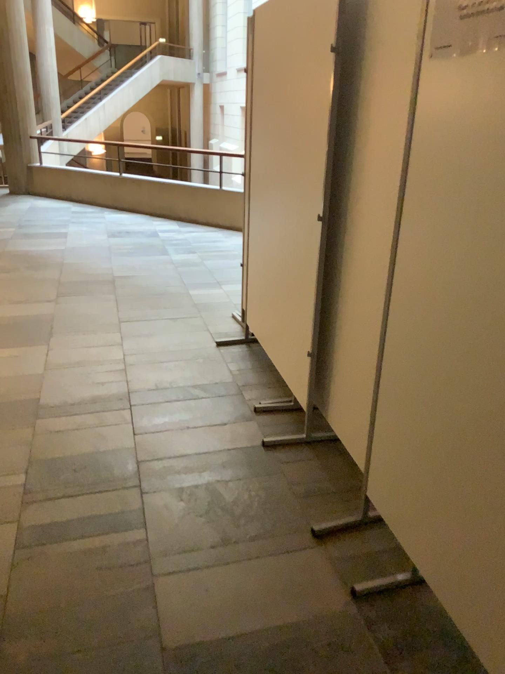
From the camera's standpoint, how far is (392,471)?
1836 mm

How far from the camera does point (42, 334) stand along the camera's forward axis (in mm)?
3729

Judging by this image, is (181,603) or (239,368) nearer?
(181,603)

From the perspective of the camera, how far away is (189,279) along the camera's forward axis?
498cm

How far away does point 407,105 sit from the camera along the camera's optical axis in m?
1.61

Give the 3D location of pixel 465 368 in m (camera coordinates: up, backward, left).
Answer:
(-0.08, -1.40, -0.53)

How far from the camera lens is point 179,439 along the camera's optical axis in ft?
8.59

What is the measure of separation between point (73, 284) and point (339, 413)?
3.12 m

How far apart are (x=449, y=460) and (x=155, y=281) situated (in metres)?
3.75

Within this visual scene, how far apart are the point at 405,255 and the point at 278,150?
1354mm

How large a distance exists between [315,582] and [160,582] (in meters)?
0.51

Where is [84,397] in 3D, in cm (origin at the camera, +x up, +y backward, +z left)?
(-33, -296, 90)

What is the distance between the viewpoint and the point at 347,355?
226 cm

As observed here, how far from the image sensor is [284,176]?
2652 millimetres

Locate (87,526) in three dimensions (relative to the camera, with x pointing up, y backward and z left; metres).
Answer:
(-0.71, -2.06, 0.62)

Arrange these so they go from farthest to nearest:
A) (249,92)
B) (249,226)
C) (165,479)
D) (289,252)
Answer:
(249,226) > (249,92) > (289,252) > (165,479)

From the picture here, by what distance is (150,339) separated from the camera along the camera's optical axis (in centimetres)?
369

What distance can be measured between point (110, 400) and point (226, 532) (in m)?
1.17

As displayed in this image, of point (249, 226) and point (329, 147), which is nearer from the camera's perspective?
point (329, 147)

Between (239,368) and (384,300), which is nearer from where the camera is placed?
(384,300)

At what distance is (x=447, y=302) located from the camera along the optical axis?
146 centimetres

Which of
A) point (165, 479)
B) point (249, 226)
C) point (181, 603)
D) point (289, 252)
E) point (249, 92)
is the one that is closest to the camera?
point (181, 603)

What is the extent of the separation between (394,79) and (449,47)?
1.13ft
